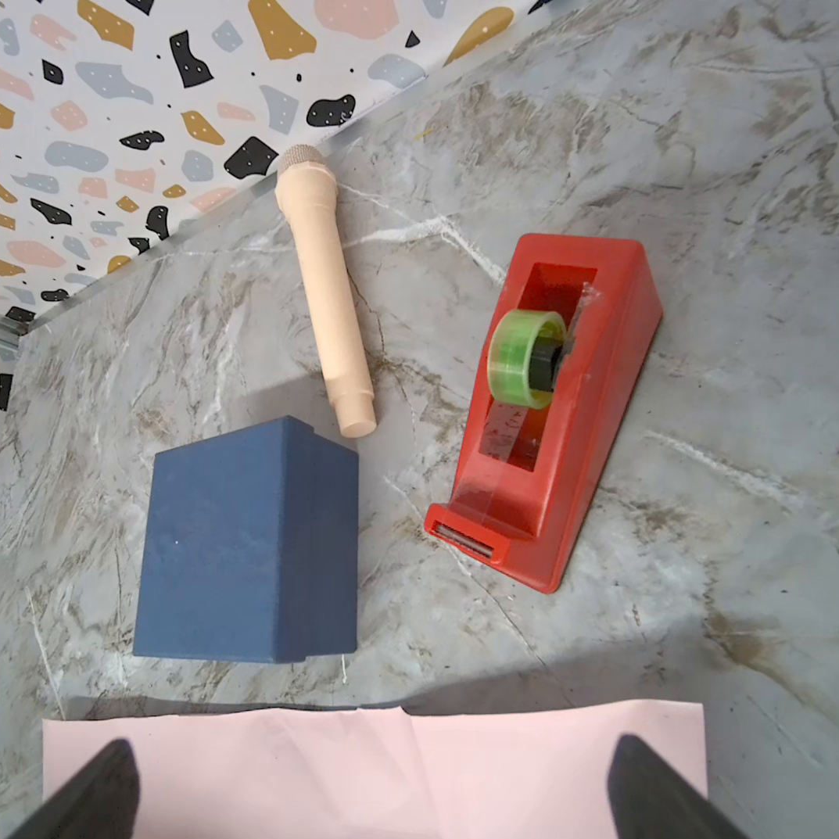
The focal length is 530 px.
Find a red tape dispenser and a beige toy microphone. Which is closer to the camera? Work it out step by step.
Red tape dispenser: at (575, 320), depth ≈ 22.8 cm
Beige toy microphone: at (304, 181), depth ≈ 40.2 cm
Depths: 22.8 < 40.2
Closer: red tape dispenser
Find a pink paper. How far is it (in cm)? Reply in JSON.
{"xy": [346, 822], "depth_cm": 31.3}
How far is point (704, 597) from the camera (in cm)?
23.7
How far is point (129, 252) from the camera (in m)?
0.662
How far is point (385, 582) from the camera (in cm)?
33.5
